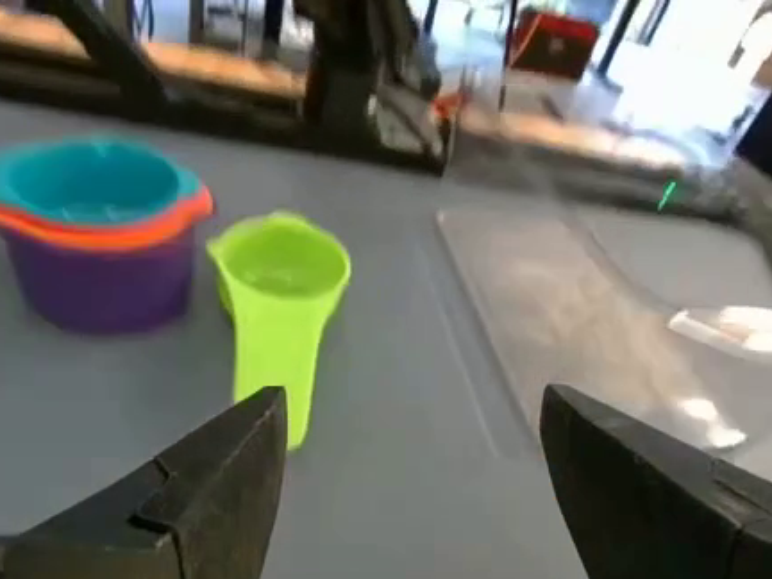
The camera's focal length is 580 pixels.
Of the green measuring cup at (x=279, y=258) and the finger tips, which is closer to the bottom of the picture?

The finger tips are nearer the bottom of the picture than the green measuring cup at (x=279, y=258).

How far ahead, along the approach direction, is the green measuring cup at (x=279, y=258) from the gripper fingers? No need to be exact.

About 20 centimeters along the axis.

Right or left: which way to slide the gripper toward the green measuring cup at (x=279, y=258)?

Should be left.

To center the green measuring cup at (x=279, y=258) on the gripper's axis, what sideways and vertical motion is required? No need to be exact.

Move the gripper 6 centimeters left and 2 centimeters down.

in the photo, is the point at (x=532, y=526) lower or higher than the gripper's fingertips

In the photo, the point at (x=532, y=526) appears lower than the gripper's fingertips.

